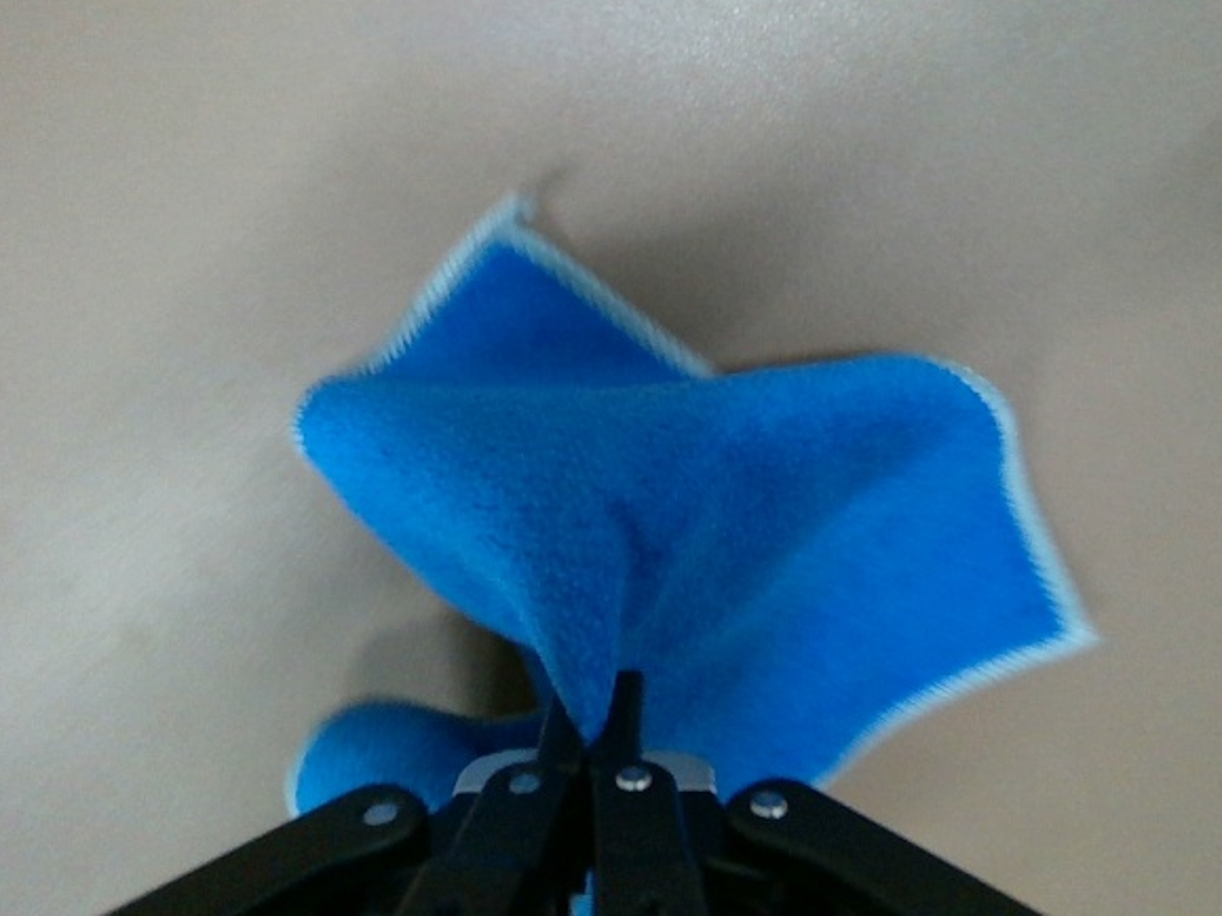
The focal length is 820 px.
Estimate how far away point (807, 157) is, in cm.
19.6
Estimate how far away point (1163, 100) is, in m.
0.193
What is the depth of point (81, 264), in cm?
20.4
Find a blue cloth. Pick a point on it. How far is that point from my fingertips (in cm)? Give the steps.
Where the fingertips would meet: pixel (601, 710), depth ≈ 16.4 cm
Blue cloth: pixel (811, 545), depth ≈ 20.2 cm
Forward = object depth − fingertip depth = 20.2 − 16.4 = 3.8 cm
Right of the fingertips ≈ 5.0 cm
Down from the fingertips ≈ -2.7 cm
Distance = √(forward² + right² + down²) = √(3.8² + 5.0² + (-2.7)²) = 6.8 cm
